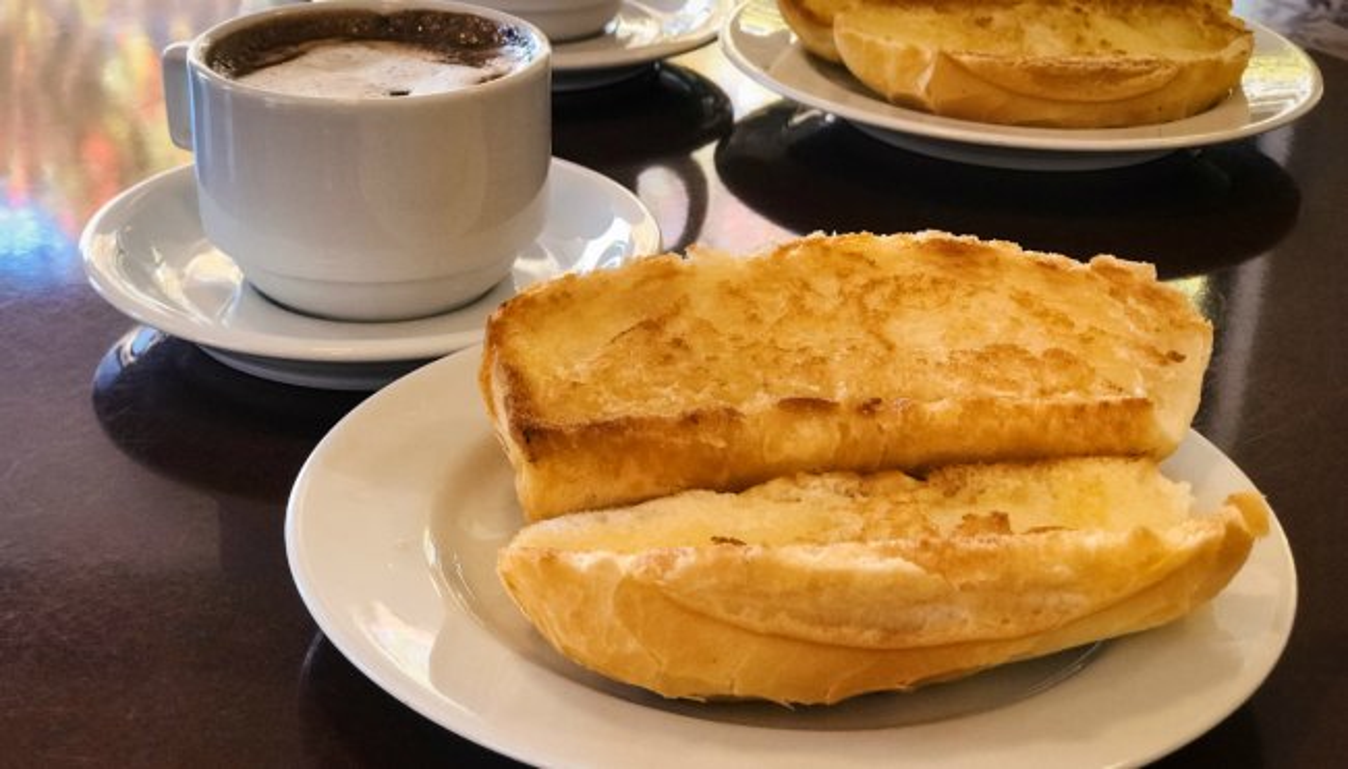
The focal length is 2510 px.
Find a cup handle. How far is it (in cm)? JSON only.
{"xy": [177, 94], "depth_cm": 63.5}
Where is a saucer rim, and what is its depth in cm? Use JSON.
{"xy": [332, 345], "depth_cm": 58.3}
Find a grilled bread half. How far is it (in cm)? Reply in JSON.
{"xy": [872, 577], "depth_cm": 46.8}
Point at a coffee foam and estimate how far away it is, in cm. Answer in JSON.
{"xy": [372, 52], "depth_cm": 64.2}
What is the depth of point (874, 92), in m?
0.792
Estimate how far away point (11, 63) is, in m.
0.833
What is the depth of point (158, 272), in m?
0.640
